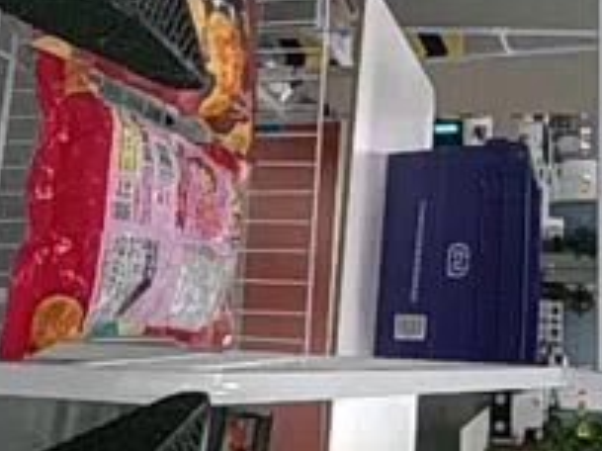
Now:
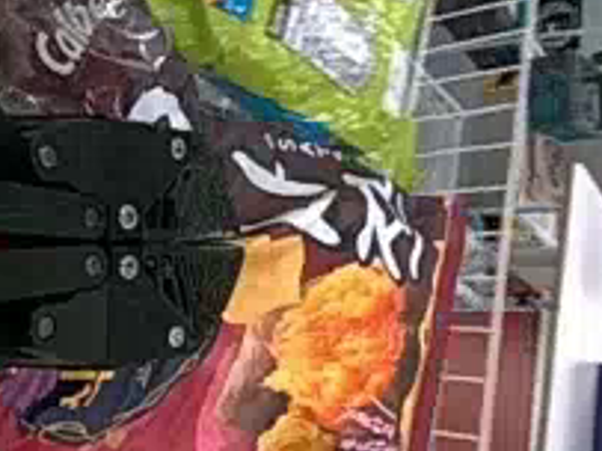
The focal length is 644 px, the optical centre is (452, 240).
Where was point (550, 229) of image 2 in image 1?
[347, 51]
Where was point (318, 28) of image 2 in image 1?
out of view
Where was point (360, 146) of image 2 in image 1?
out of view
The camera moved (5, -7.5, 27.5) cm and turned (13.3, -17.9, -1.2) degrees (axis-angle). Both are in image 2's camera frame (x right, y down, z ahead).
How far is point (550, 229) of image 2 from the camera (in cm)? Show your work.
Same point in image 1: (347, 51)
Lens distortion: small
Without the rotation = (347, 51) rotated by (-13.3, 17.9, 1.2) degrees = (553, 207)
Disparity in y = 207 - 229 = -22 px
Pixels from centre = 207 - 240 = -33 px
Depth = (focal length × move down - pixels from centre × move ahead) / disparity = (644 × (-7.5) - (-33) × 27.5) / (-22) = (-4830 - (-907.5)) / (-22) = -3922.5 / (-22) = 178.3 cm
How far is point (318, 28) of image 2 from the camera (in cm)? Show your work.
Same point in image 1: out of view, so can't triangulate
Depth ≈ 28.7 cm
